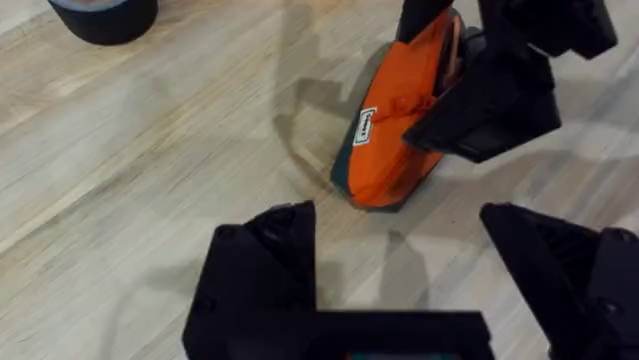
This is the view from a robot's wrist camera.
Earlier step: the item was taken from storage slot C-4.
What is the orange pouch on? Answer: The orange pouch is on a wooden surface.
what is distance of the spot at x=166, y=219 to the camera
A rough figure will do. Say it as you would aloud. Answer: Thirty-three centimetres
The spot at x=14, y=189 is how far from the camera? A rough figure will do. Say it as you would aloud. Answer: Thirty-two centimetres
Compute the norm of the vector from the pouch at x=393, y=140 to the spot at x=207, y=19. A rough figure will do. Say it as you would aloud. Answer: Twenty-five centimetres
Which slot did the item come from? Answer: The item came from storage slot C-4.
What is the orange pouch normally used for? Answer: It is normally used for holding small items, such as pens and pencils.
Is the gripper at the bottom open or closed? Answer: The gripper at the bottom is open.
